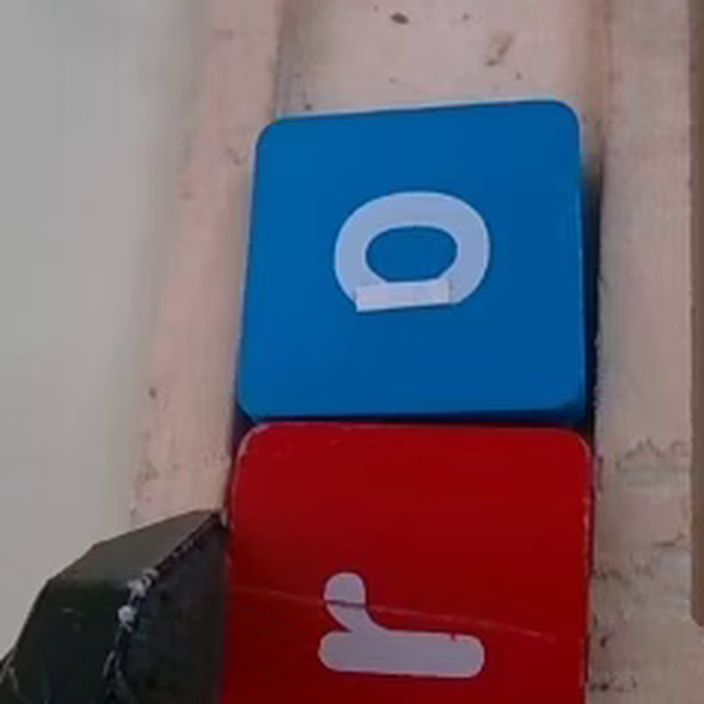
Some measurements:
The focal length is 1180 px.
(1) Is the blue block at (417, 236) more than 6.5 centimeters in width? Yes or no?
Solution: no
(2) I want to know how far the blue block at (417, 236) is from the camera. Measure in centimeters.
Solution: 11.4 centimeters
